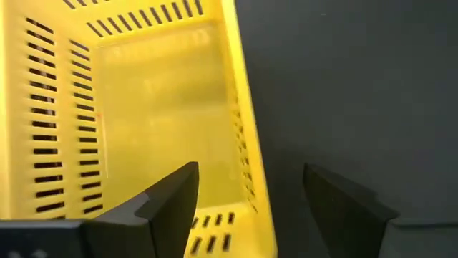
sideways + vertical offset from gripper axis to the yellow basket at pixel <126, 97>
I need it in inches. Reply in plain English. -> Roughly 3.3 in left and 0.9 in up.
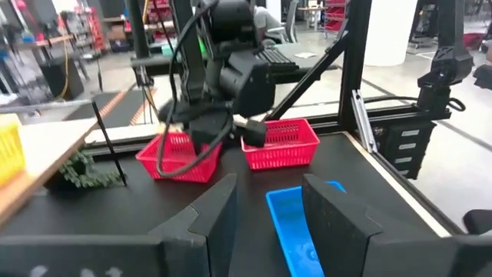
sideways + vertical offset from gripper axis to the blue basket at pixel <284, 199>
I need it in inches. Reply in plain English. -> Roughly 1.7 in right and 6.1 in down.
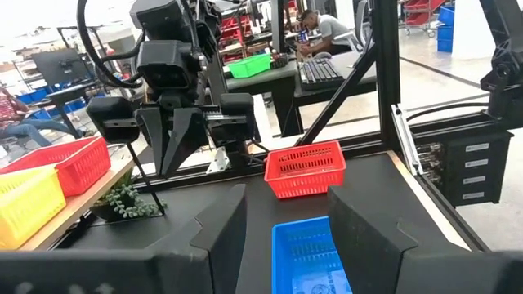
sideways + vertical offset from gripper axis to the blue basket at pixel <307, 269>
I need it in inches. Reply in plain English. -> Roughly 2.0 in right and 9.1 in down.
